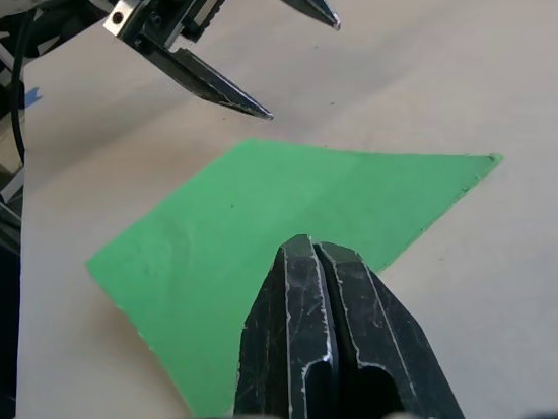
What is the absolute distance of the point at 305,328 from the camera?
0.06 meters

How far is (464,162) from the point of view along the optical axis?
5.89 inches

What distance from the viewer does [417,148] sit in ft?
0.54

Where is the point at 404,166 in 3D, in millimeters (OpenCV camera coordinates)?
(51, -17, 160)

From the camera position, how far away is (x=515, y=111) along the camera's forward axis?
15.6cm

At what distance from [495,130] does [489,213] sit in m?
0.04

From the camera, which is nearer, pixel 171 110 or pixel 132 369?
pixel 132 369

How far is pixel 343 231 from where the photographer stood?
15.2 cm

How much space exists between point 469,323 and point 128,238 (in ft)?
0.50

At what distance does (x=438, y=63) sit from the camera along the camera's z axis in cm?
19.5

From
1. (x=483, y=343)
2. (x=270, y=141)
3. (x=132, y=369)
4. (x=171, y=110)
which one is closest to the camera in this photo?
(x=483, y=343)

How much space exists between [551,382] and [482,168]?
0.08 metres

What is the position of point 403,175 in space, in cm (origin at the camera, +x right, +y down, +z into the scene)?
(5.0, -1.4, 15.8)

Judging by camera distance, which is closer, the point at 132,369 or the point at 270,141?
the point at 132,369

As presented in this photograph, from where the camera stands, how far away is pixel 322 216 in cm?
16.2

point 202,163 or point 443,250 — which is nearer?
point 443,250

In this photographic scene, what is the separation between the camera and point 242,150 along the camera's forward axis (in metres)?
0.21

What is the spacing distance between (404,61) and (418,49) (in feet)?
0.04

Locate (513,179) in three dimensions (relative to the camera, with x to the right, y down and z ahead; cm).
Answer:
(8.3, -1.1, 13.6)

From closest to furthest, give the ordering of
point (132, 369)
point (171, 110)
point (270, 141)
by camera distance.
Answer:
point (132, 369) < point (270, 141) < point (171, 110)

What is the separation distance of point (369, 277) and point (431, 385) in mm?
22

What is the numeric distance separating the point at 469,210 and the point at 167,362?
0.12 metres

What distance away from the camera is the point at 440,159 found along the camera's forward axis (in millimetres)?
155
